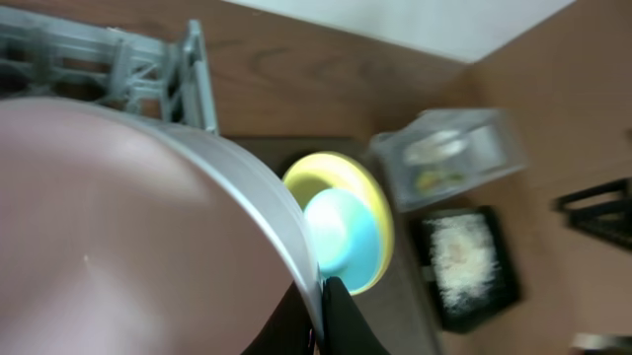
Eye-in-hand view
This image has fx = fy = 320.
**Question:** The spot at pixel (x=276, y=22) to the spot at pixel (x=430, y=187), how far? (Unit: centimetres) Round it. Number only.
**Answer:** 38

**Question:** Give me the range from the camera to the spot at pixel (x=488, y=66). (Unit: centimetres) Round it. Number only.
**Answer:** 93

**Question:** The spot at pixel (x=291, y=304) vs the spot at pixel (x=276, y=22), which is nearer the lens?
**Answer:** spot at pixel (x=291, y=304)

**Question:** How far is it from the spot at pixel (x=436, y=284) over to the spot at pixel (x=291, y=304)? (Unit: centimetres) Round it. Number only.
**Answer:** 47

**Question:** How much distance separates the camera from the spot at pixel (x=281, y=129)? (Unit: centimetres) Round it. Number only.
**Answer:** 44

